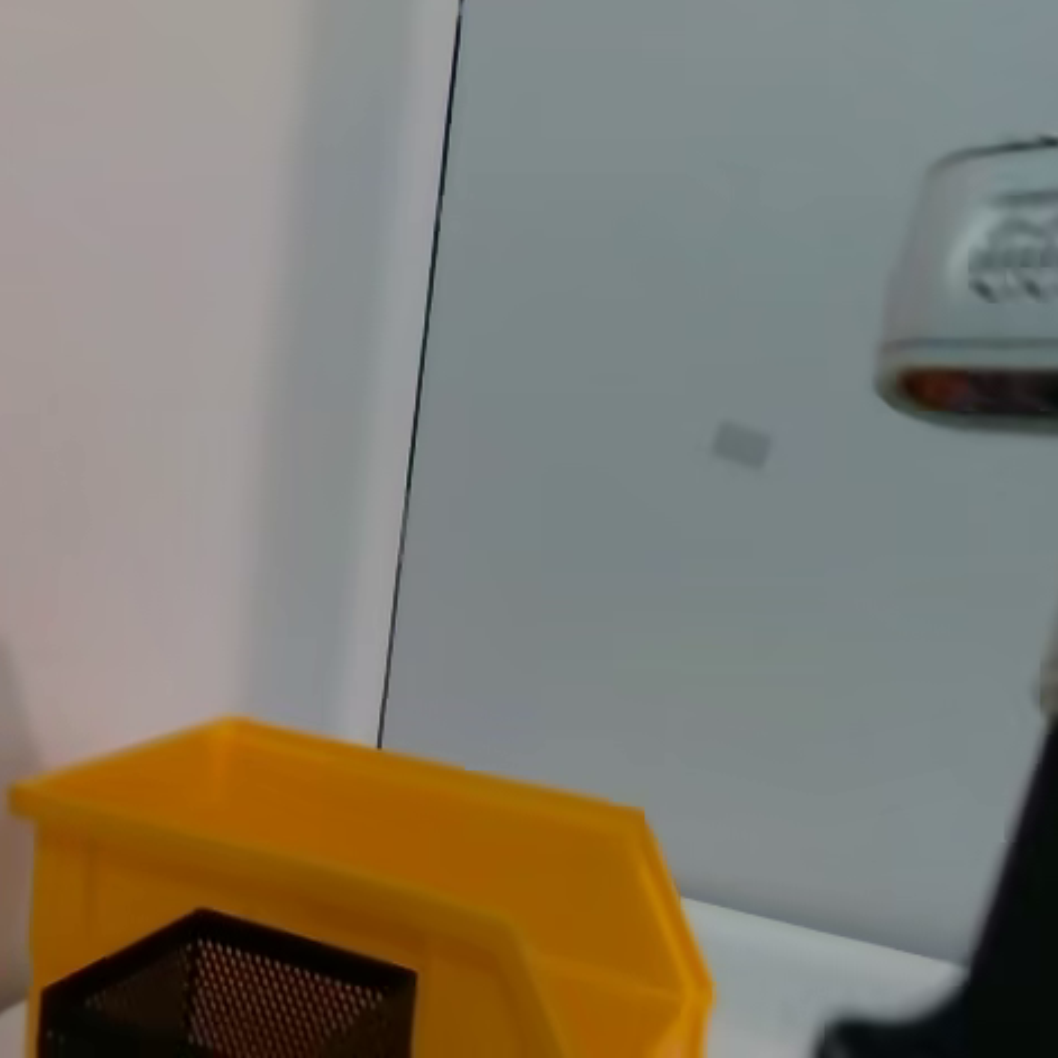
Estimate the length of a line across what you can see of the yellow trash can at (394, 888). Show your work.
Real span ~ 22.5 cm
Opposite edges: (33, 884), (676, 892)
Span in pixels = sqrt((676 - 33)**2 + (892 - 884)**2) = 643 px
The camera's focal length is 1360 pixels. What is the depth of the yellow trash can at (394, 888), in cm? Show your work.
Distance from the camera = focal length * real span / span in pixels = 1360 * 22.5 / 643 = 47.6 cm
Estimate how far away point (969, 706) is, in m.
0.728
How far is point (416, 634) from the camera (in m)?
0.842
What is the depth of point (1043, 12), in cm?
70.5
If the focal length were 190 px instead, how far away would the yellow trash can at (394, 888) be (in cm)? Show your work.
Distance from the camera = focal length * real span / span in pixels = 190 * 22.5 / 643 = 6.6 cm
